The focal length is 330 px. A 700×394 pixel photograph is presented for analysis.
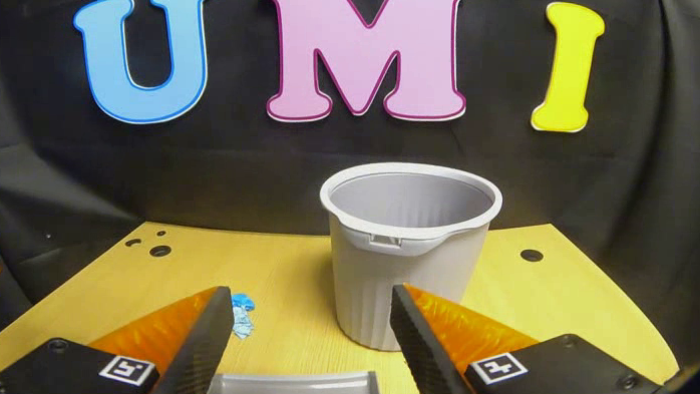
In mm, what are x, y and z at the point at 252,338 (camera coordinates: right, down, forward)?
(-135, 246, 424)

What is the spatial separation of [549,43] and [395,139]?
1.230 feet

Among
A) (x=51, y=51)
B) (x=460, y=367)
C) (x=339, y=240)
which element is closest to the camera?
(x=460, y=367)

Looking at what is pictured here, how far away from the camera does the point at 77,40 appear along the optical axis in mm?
406

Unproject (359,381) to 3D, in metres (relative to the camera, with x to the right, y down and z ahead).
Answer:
(0.021, 0.267, 0.345)

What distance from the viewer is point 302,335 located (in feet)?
1.435

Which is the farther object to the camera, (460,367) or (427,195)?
(427,195)

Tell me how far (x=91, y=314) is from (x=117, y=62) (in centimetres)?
54.5

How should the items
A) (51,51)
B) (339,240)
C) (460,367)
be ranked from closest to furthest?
(460,367) < (339,240) < (51,51)

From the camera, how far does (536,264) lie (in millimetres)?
549

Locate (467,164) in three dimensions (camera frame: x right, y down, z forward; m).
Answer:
(0.227, -0.063, 0.586)

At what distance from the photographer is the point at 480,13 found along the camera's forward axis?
42.9cm

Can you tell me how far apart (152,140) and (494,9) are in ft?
2.337

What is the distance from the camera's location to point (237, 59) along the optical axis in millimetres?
467

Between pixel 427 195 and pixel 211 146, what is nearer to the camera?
pixel 427 195

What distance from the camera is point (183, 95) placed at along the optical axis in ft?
1.620

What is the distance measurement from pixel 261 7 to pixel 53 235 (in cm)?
83.9

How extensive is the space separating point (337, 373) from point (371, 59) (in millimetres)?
528

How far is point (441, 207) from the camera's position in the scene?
45.0cm

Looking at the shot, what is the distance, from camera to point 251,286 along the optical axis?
0.546 meters

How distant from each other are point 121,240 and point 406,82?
758 mm

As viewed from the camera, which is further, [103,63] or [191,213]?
[191,213]

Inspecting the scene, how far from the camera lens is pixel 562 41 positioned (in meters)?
0.442
